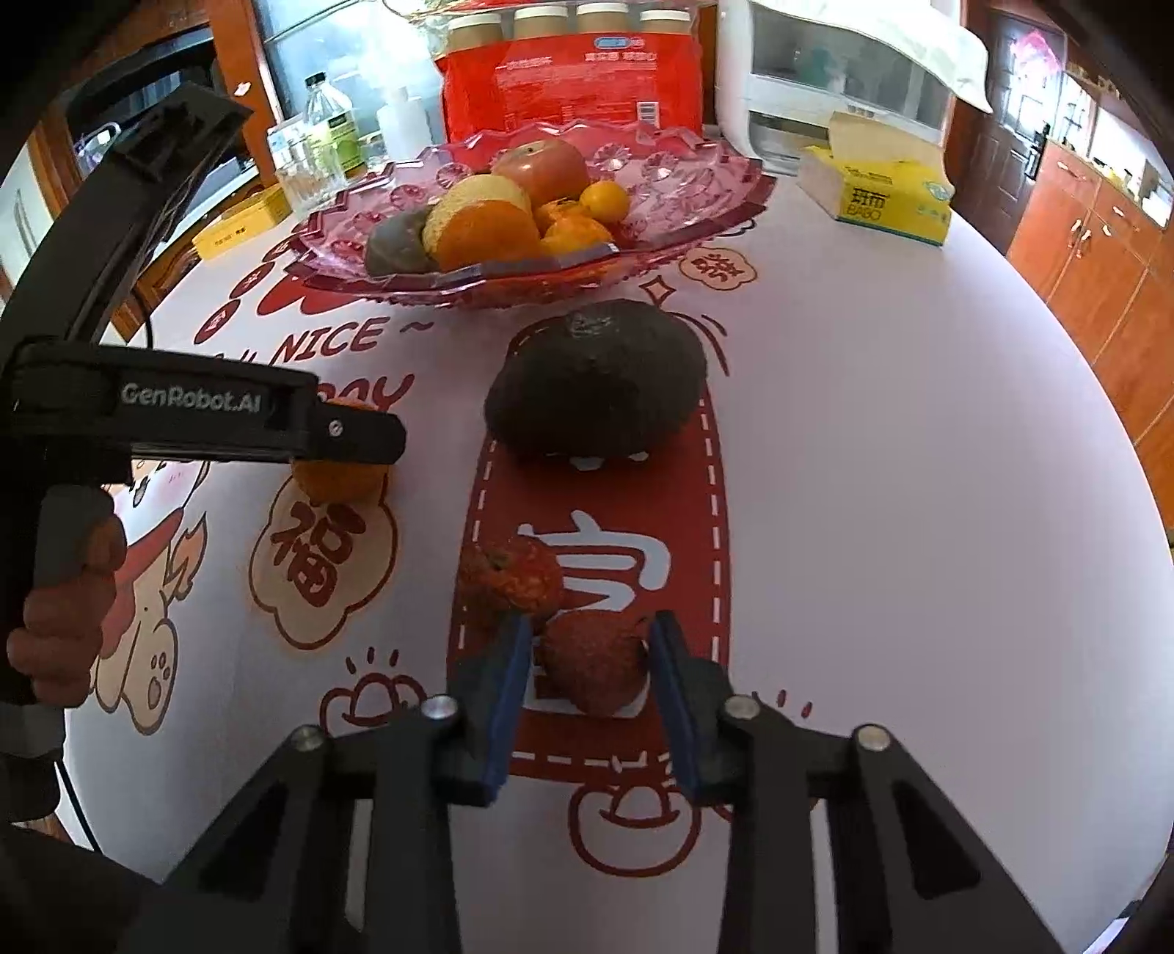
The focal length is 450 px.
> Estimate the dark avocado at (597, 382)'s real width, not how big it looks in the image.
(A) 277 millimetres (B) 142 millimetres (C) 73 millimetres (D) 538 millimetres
(C) 73 millimetres
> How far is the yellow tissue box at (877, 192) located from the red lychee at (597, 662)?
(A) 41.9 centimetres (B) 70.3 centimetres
(A) 41.9 centimetres
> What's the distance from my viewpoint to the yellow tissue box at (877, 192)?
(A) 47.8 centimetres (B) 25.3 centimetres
(B) 25.3 centimetres
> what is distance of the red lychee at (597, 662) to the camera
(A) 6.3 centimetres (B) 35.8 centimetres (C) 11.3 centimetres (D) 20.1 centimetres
(C) 11.3 centimetres
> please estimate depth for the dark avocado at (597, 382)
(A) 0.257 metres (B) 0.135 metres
(B) 0.135 metres
